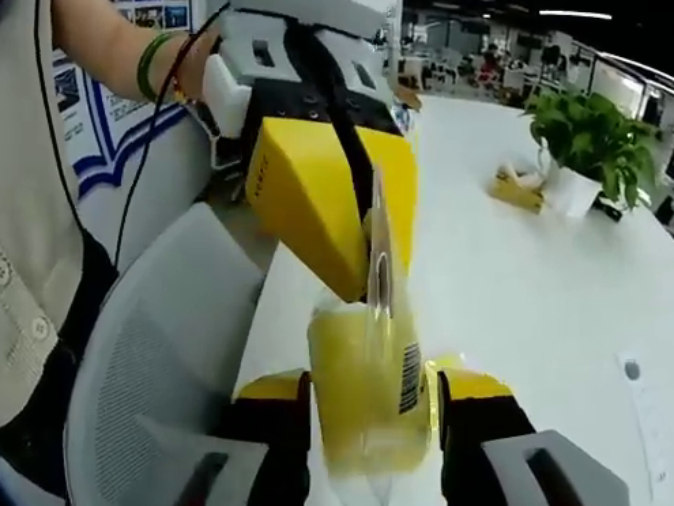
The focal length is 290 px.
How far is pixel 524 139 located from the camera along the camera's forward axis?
0.952m

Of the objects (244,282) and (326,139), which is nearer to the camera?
(326,139)

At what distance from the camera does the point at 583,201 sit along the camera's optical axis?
1.606ft

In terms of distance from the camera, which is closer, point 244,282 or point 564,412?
point 564,412

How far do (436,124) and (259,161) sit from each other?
1174 millimetres

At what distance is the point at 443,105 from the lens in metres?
1.327

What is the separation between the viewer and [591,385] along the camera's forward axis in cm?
25.5

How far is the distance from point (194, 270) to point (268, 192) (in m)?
0.332

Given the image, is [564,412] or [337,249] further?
[564,412]

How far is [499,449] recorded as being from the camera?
5.0 centimetres

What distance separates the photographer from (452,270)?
1.484 ft

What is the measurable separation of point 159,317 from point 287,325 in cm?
18.0

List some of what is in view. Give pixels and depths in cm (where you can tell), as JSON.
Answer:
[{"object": "table", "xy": [549, 293], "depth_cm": 39.1}, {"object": "plant", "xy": [590, 143], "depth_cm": 36.7}, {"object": "yellow block", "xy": [361, 388]}, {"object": "clear bag", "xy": [381, 265]}]

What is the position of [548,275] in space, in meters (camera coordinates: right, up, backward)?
(0.381, -0.044, -0.419)

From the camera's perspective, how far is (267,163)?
0.235 ft

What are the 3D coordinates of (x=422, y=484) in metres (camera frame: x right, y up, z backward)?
(0.081, -0.251, -0.223)

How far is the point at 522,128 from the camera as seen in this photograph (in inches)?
42.45
